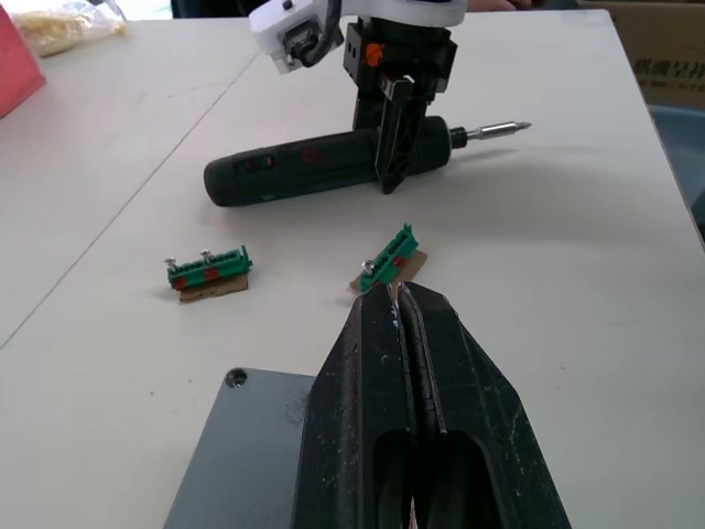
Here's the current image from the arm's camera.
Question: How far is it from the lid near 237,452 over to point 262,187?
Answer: 20.2 cm.

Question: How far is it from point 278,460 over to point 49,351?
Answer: 19.7 cm.

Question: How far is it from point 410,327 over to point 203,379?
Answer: 18.0 cm.

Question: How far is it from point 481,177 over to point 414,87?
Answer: 9.2 cm.

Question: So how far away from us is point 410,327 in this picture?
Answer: 7.6 cm.

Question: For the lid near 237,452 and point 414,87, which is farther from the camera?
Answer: Point 414,87.

